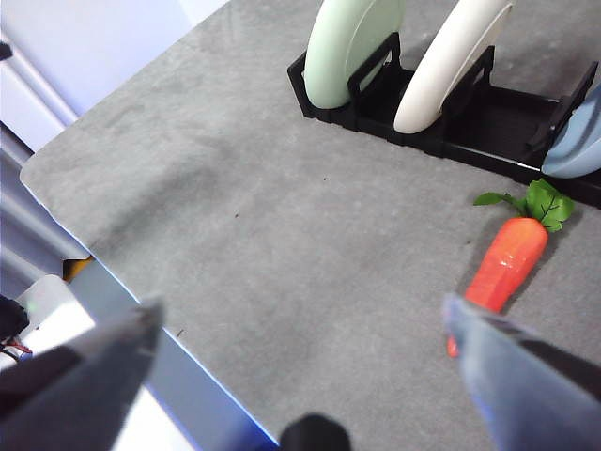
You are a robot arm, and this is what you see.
[request] How far does the TCP still need to travel forward to reach the level of the carrot located at [516, 249] (cm)?
[reply] 21.8 cm
[request] Which way should the end effector shift to line up with the carrot located at [516, 249], left or right?
[reply] Right
